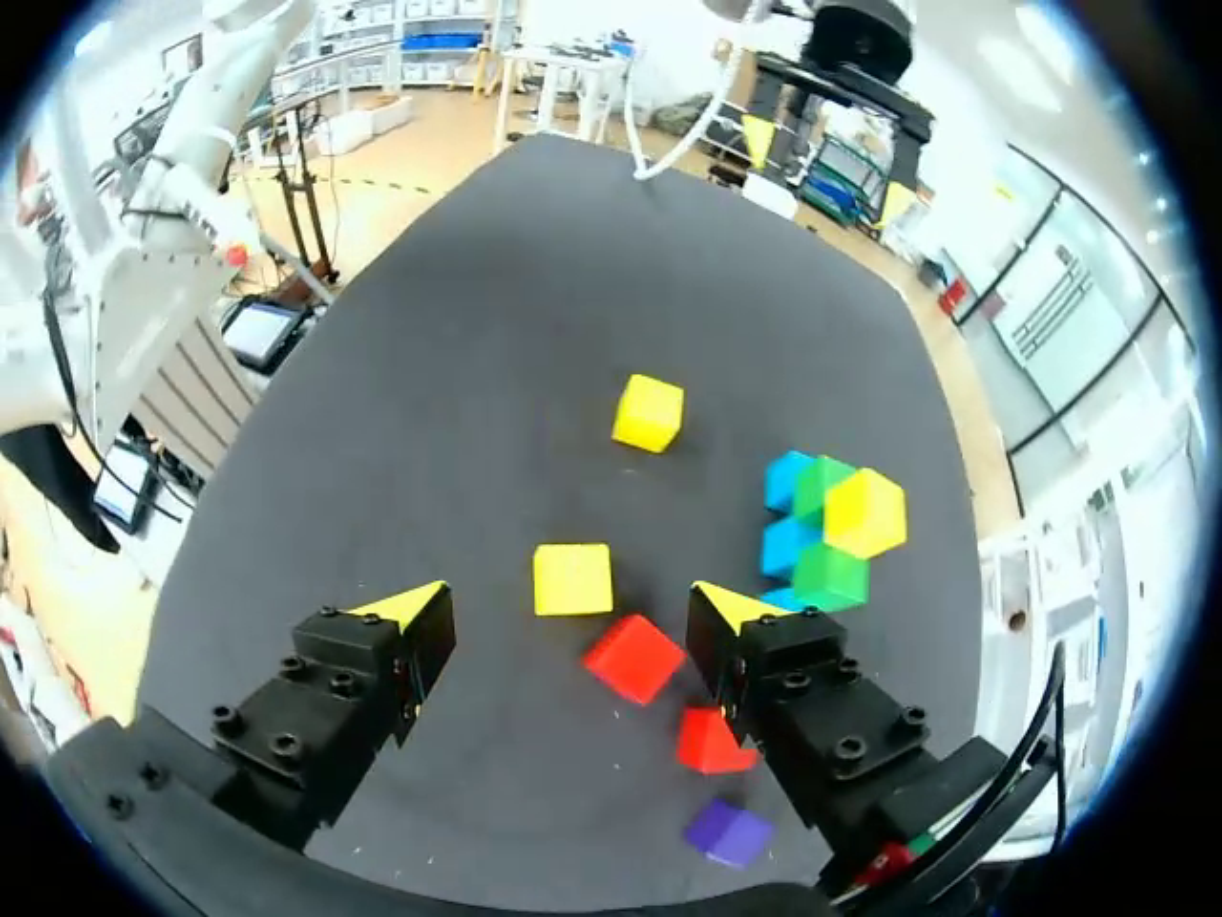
Am I right that the yellow cube located at [652, 405] is wider than 7.7cm?
=> no
Any idea how far the blue cube located at [783, 472] is from the green cube located at [829, 577]? Measure in centimeters. No need to be exact.
=> 9cm
